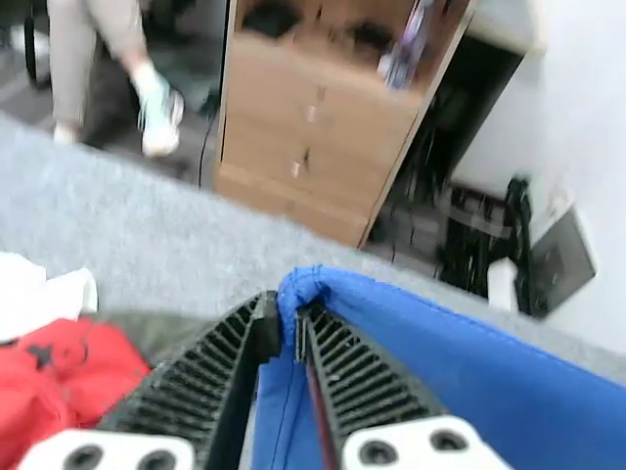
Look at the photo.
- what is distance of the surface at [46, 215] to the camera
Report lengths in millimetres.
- Approximately 588 millimetres.
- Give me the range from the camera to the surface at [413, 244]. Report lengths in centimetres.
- It's about 155.1 centimetres away.
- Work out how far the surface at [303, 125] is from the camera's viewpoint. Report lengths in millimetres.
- It's 1115 millimetres away.
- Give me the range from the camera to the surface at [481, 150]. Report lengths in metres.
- Maybe 1.523 metres.
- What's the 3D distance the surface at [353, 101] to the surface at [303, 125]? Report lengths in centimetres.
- 14.4 centimetres
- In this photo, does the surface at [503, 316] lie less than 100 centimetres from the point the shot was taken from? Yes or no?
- Yes
